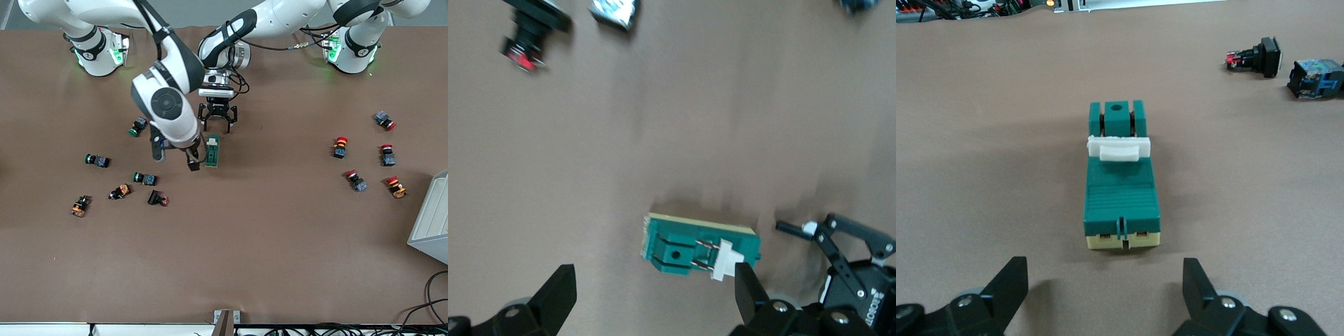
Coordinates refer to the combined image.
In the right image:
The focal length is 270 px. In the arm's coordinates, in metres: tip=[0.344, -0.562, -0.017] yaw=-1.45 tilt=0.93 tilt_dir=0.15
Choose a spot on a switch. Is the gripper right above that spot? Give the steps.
Switch: at (1121, 189)
Spot straight below the gripper: (1105, 273)
Gap right in the image ≈ 0.012 m
Gap up in the image ≈ 0.035 m
Image right, in the arm's axes = (cos(yaw), sin(yaw)) = (cos(-1.45), sin(-1.45)) = (0.121, -0.993)
Image up, in the arm's axes = (-sin(yaw), cos(yaw)) = (0.993, 0.121)
Move = gap right * image right + gap up * image up = 0.012 * (0.121, -0.993) + 0.035 * (0.993, 0.121) = (0.036, -0.008) m
New position = tip + move = (0.344, -0.562) + (0.036, -0.008) = (0.380, -0.570) m
Length of the move = sqrt(0.036^2 + (-0.008)^2) = 0.037 m
Lined up (within 0.02 m)? 0.037 >= 0.02, so no
